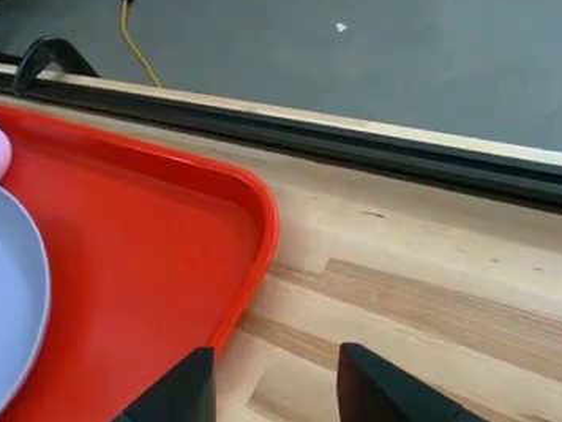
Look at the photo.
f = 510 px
Question: Where is the tray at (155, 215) left-right relative to the gripper fingers, and how far in mm? Positive means right.
Answer: -72

